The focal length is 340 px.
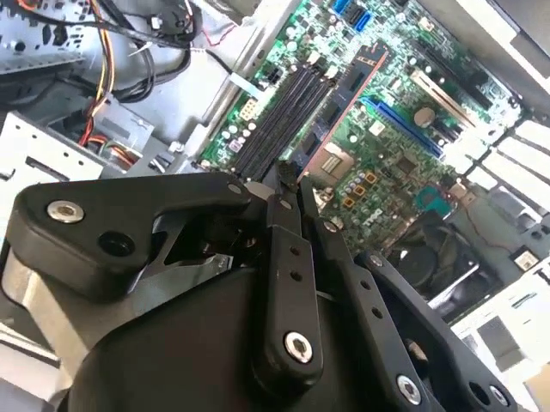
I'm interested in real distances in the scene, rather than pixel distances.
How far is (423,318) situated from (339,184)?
0.29 meters

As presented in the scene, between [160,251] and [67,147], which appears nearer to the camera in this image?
[160,251]

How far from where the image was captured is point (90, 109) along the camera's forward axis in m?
0.30

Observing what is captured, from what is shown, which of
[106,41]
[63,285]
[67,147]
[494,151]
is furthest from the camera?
[494,151]

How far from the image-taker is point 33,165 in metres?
0.22

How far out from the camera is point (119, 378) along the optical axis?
0.05 m

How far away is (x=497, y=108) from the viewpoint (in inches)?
13.24

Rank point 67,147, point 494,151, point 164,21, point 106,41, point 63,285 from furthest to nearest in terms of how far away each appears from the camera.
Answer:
point 494,151 → point 164,21 → point 106,41 → point 67,147 → point 63,285

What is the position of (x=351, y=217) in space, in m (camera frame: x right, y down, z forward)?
(0.090, 0.014, 0.400)

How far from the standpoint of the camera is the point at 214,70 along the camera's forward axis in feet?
1.12

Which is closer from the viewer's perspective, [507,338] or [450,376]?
[450,376]

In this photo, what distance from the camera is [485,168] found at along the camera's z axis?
352mm

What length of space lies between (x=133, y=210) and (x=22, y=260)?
0.02 m

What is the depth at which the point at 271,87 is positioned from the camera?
330mm

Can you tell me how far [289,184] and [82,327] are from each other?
9.8cm

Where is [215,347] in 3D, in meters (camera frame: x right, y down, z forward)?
(-0.011, 0.027, 0.064)

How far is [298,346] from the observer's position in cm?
6.4

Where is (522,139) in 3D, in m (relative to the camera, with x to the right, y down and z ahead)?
(0.245, -0.065, 0.332)

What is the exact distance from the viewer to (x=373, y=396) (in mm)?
65

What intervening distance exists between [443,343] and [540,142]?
31.7cm

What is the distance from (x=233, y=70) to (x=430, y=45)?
18.3 cm

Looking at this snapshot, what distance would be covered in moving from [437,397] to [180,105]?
0.34 meters
